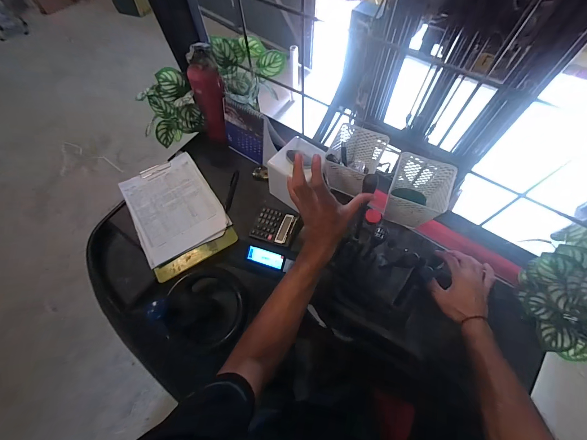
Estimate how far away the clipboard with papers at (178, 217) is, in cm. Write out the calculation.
Edges: (151, 167), (200, 261)
Real span ≈ 30.2 cm
Span in pixels = √((200 − 151)² + (261 − 167)²) = 106 px
Focal length ≈ 270 px
Distance from the camera = focal length × real span / span in pixels = 270 × 30.2 / 106 = 76.9 cm
